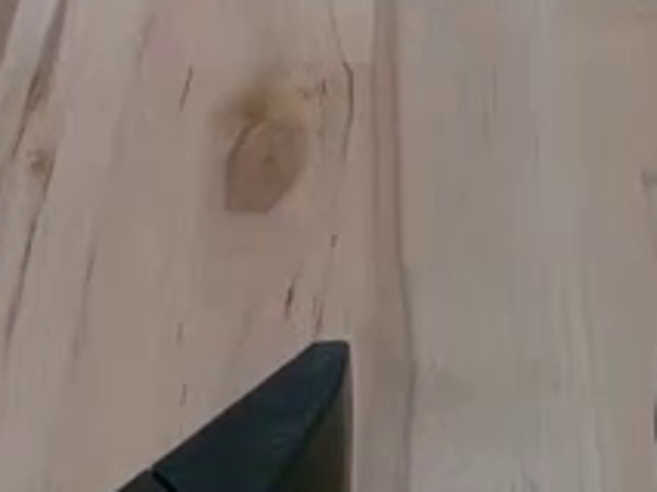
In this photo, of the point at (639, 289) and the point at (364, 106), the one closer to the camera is the point at (639, 289).
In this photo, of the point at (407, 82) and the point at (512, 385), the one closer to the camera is the point at (512, 385).
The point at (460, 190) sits 21.3 cm from the camera.
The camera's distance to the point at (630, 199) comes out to 20.7 cm.
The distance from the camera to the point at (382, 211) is 21.2 cm.
